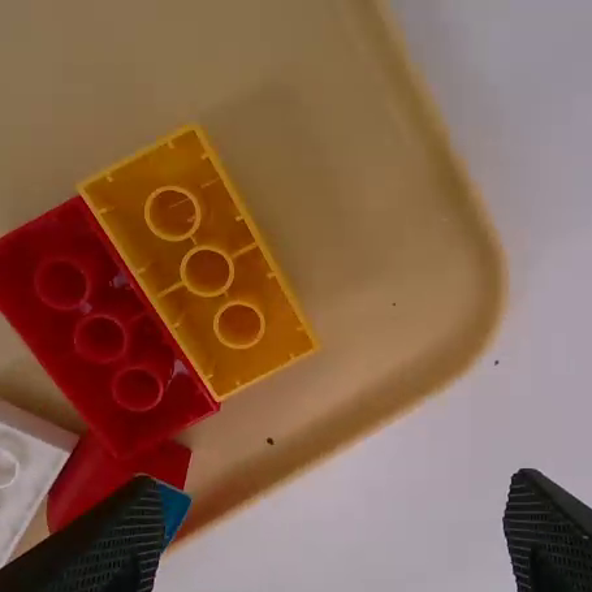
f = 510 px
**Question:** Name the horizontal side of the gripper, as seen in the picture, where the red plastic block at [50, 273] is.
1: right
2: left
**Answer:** 2: left

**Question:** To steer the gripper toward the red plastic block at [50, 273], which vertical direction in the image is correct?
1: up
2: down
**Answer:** 1: up

